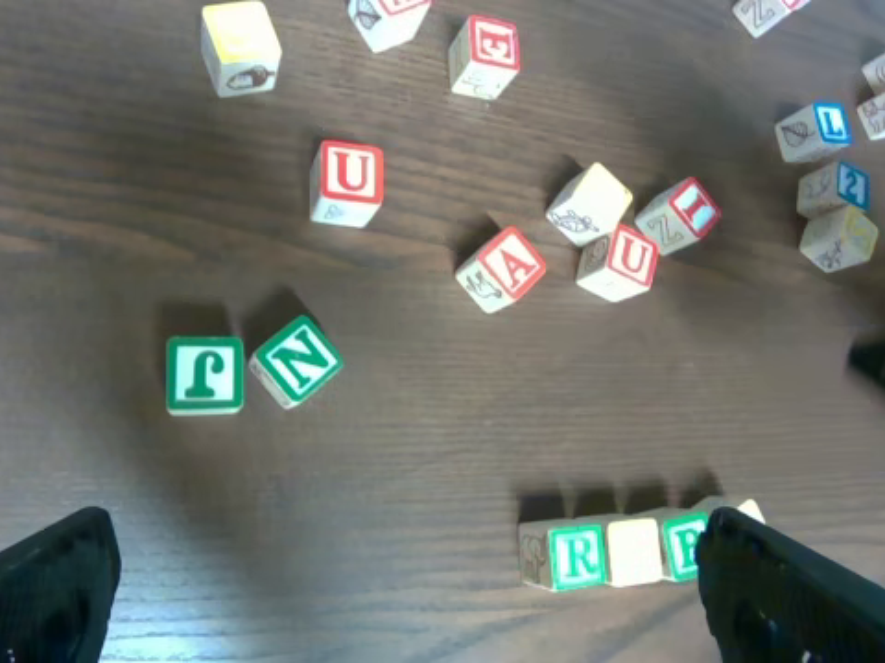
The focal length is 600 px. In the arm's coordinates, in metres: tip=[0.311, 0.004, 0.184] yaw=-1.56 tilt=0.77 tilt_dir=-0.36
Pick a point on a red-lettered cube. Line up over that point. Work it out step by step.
Red-lettered cube: pixel (347, 183)
Going straight down, the gripper lands at: (261, 503)
Gap right in the picture: about 0.027 m
Gap up in the picture: about 0.147 m
Picture right, in the arm's axes = (cos(yaw), sin(yaw)) = (cos(-1.56), sin(-1.56)) = (0.011, -1.000)
Picture up, in the arm's axes = (-sin(yaw), cos(yaw)) = (1.000, 0.011)
Move = gap right * picture right + gap up * picture up = 0.027 * (0.011, -1.000) + 0.147 * (1.000, 0.011) = (0.147, -0.025) m
New position = tip + move = (0.311, 0.004) + (0.147, -0.025) = (0.458, -0.021) m
Length of the move = sqrt(0.147^2 + (-0.025)^2) = 0.149 m
Lined up before moving (within 0.02 m)? 0.149 >= 0.02, so no
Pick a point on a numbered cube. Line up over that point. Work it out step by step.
Numbered cube: pixel (485, 46)
Going straight down, the gripper lands at: (261, 503)
Gap right in the picture: about 0.100 m
Gap up in the picture: about 0.242 m
Picture right, in the arm's axes = (cos(yaw), sin(yaw)) = (cos(-1.56), sin(-1.56)) = (0.011, -1.000)
Picture up, in the arm's axes = (-sin(yaw), cos(yaw)) = (1.000, 0.011)
Move = gap right * picture right + gap up * picture up = 0.100 * (0.011, -1.000) + 0.242 * (1.000, 0.011) = (0.243, -0.097) m
New position = tip + move = (0.311, 0.004) + (0.243, -0.097) = (0.554, -0.093) m
Length of the move = sqrt(0.243^2 + (-0.097)^2) = 0.262 m
Lined up before moving (within 0.02 m)? 0.262 >= 0.02, so no
